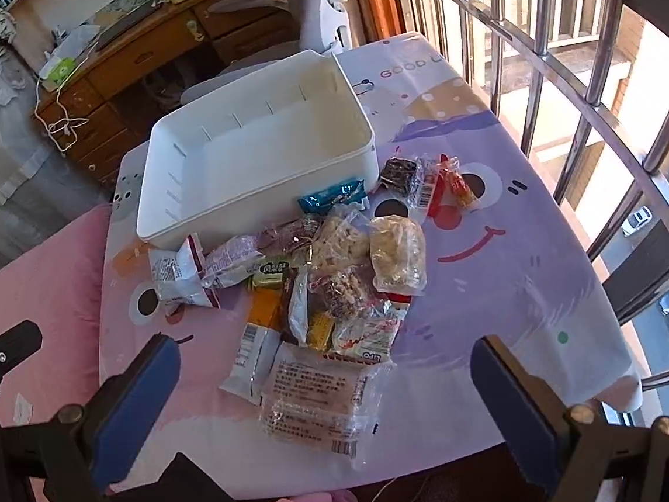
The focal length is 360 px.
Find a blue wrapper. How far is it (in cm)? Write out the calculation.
Location: (351, 192)
Endpoints: (298, 202), (365, 193)
Apparent span = sqrt((365 - 298)^2 + (202 - 193)^2) = 68 px
Actual span ≈ 7.7 cm
Depth = focal length * actual span / apparent span = 360 * 7.7 / 68 = 40.8 cm
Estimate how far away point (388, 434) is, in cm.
30.0
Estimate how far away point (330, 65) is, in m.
0.517
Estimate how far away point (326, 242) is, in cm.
38.2
